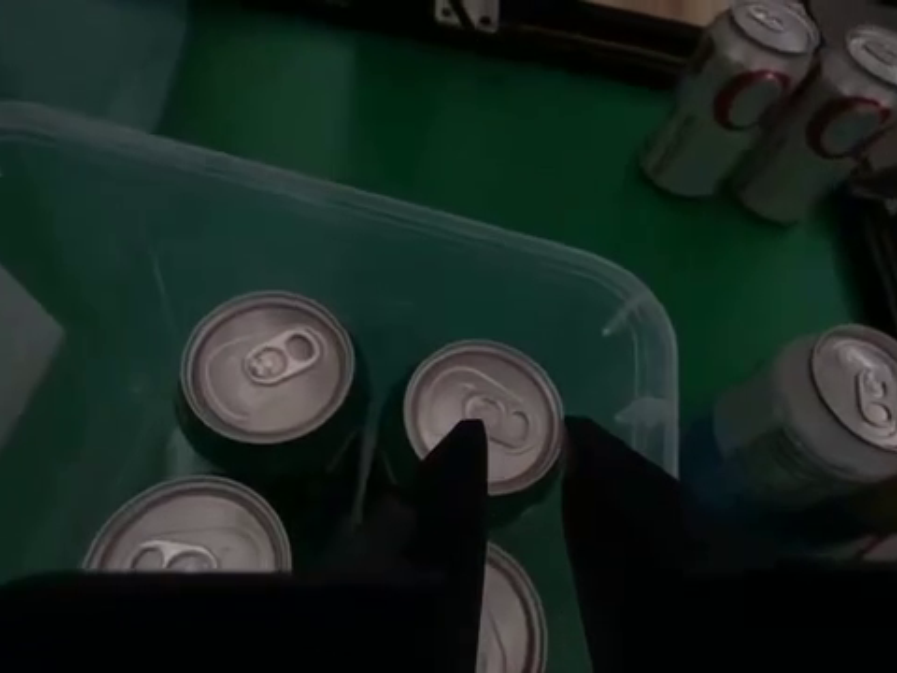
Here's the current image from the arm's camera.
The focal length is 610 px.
<question>Seen from the camera, would moving rightward make the gripper's sideways miss of the green can at <271, 376> worse?</question>
<answer>Yes</answer>
<question>Would taping a card over the right half of the image leave the pale can at <754, 55> mostly uncovered?</question>
<answer>No</answer>
<question>Is pulling the green can at <271, 376> to the left in the photo a way to move it away from the red-and-white soda can at <869, 75>?</question>
<answer>Yes</answer>
<question>Treating the picture as a map oriented with south at the top, which is further south: the red-and-white soda can at <869, 75> or the green can at <271, 376>?</question>
<answer>The red-and-white soda can</answer>
<question>Subtracting the camera distance of the green can at <271, 376> from that of the red-and-white soda can at <869, 75>, is the result positive or negative?</question>
<answer>Positive</answer>
